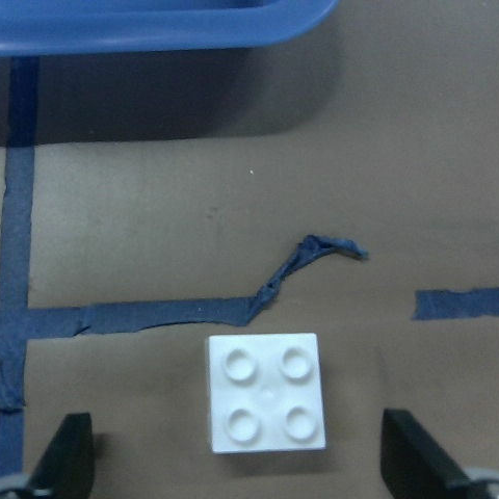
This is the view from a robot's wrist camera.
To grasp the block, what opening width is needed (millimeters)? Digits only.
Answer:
32
